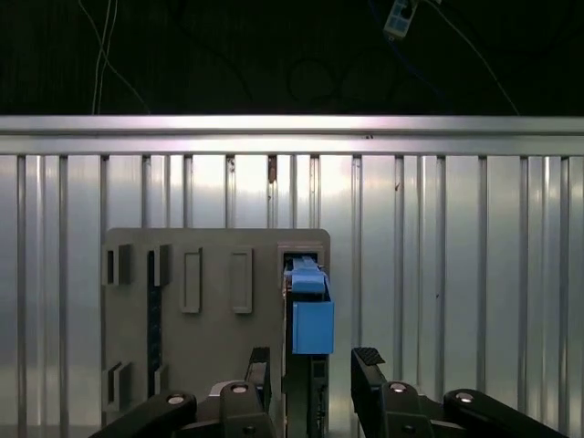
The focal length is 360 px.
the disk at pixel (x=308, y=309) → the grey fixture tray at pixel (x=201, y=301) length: 0.176 meters
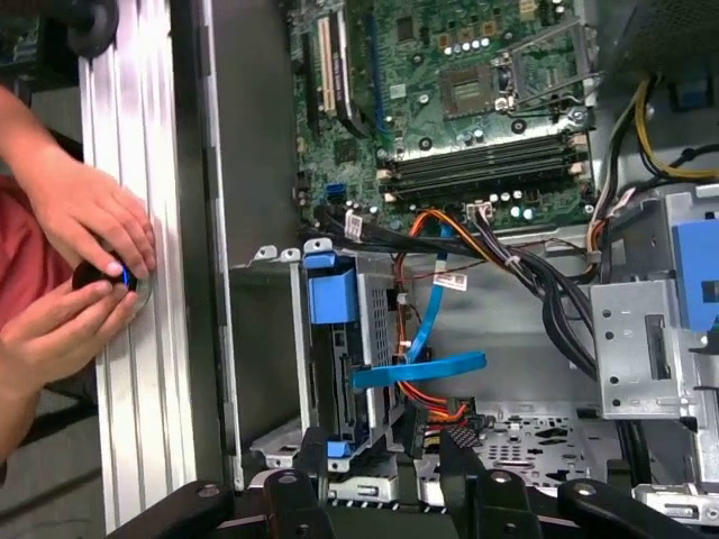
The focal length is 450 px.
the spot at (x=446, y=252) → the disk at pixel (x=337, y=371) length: 0.121 meters
